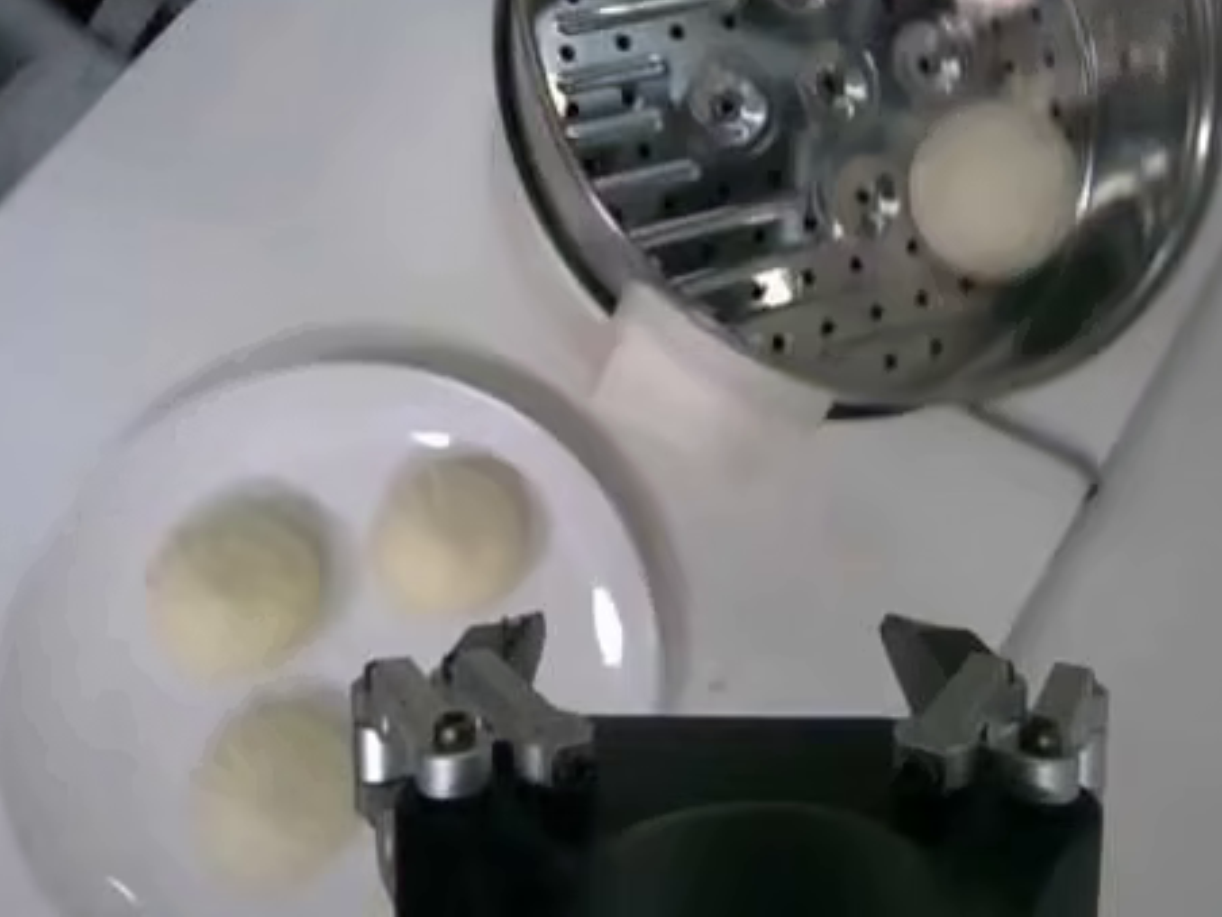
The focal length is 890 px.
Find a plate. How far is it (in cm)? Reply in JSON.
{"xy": [306, 434], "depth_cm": 43.6}
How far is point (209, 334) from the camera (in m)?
0.445
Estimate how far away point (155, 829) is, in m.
0.417
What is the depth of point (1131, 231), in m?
0.367
